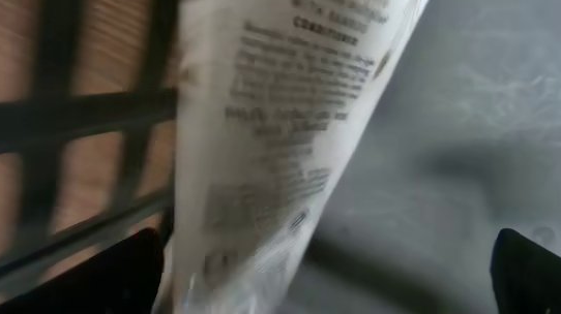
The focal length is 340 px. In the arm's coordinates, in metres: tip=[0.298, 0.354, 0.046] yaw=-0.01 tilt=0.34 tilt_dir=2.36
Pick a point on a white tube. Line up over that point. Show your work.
White tube: pixel (301, 10)
Spot straight below the gripper: (336, 209)
Gap right in the picture ≈ 0.002 m
Gap up in the picture ≈ 0.061 m
Picture right, in the arm's axes = (cos(yaw), sin(yaw)) = (cos(-0.01), sin(-0.01)) = (1.000, -0.010)
Picture up, in the arm's axes = (-sin(yaw), cos(yaw)) = (0.010, 1.000)
Move = gap right · picture right + gap up · picture up = 0.002 · (1.000, -0.010) + 0.061 · (0.010, 1.000) = (0.003, 0.061) m
Target = tip + move = (0.298, 0.354) + (0.003, 0.061) = (0.301, 0.415) m
Length of the move = √(0.003² + 0.061²) = 0.061 m
Lined up before the move (within 0.02 m)? 0.061 ≥ 0.02, so no
